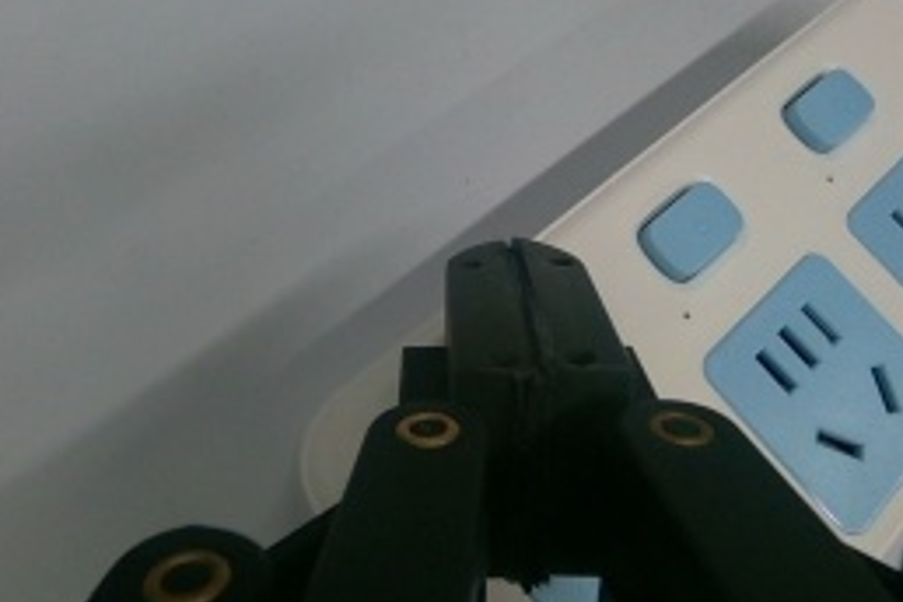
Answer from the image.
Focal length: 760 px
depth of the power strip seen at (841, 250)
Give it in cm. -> Around 13 cm.
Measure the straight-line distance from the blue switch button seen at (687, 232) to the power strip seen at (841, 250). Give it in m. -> It's about 0.03 m.
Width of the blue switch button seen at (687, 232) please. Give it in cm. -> Somewhere near 1 cm.
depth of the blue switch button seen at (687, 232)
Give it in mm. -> 126 mm from the camera.
